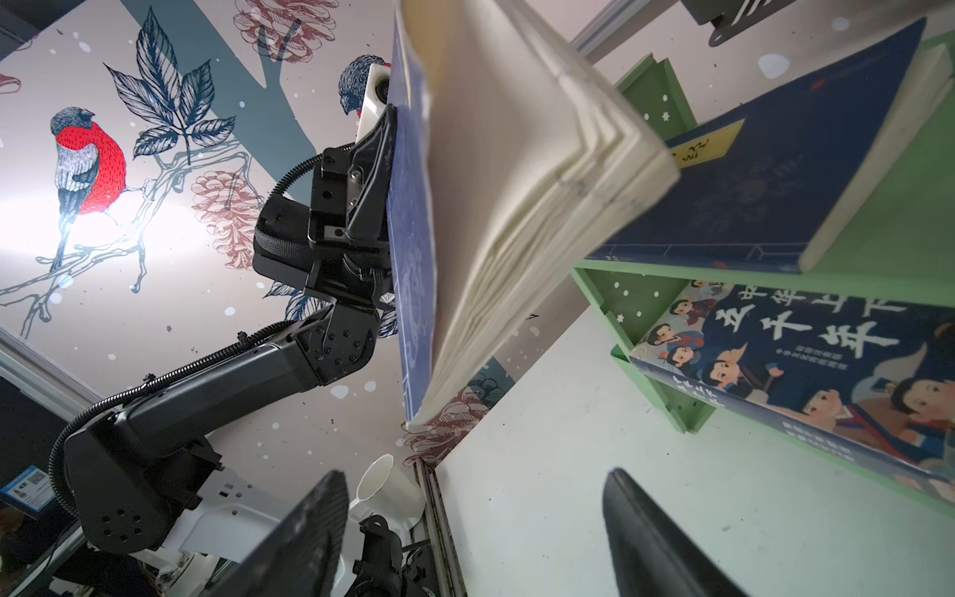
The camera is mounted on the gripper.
Q1. L/R offset to the yellow label from the tips?
A1. 17.3 centimeters to the right

Q2. How far back from the lens is the cartoon-cover book at (837,367)?
A2. approx. 22.3 centimeters

Q3. Can you confirm the cartoon-cover book at (837,367) lies to the right of the end effector? Return a boolean.
A3. true

Q4. Tell me whether the yellow label is above or below the gripper axis in the wrist view, and how far.
A4. 6.6 centimeters up

Q5. how far forward along the gripper's axis is the yellow label relative to the finger tips
A5. approx. 20.0 centimeters

